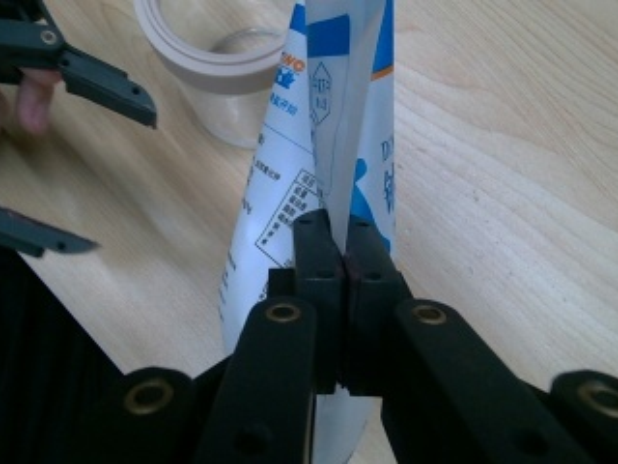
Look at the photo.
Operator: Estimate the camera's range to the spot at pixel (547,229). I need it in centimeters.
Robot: 24.3
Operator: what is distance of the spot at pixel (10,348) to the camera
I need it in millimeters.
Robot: 266
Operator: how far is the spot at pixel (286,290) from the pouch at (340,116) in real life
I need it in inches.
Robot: 1.6
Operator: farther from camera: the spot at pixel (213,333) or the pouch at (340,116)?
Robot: spot at pixel (213,333)
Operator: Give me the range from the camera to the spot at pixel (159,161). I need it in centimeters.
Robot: 24.7
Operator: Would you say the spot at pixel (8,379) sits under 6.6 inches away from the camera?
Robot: No
